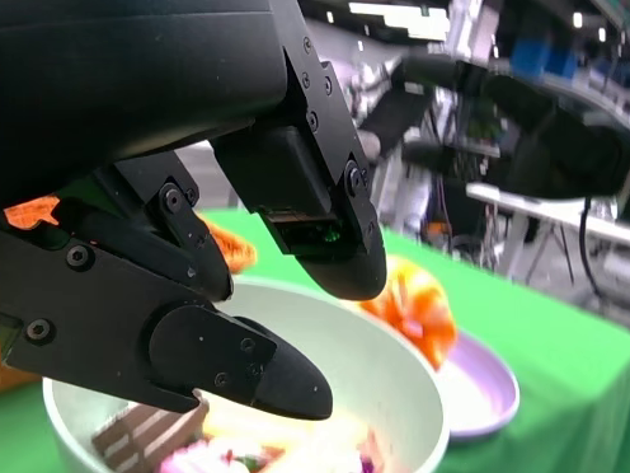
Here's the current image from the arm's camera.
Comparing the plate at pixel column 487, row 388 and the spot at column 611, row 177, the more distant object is the plate at pixel column 487, row 388.
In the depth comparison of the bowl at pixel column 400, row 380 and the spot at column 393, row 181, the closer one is the bowl at pixel column 400, row 380.
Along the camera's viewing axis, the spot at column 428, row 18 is 5.6 meters out.
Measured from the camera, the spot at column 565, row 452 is 0.5 meters away.
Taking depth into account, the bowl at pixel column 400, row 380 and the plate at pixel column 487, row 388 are 0.2 meters apart.
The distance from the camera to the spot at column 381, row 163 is 2.1 meters.
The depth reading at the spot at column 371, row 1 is 5.6 meters.
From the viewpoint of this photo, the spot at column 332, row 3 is 5.6 meters away.
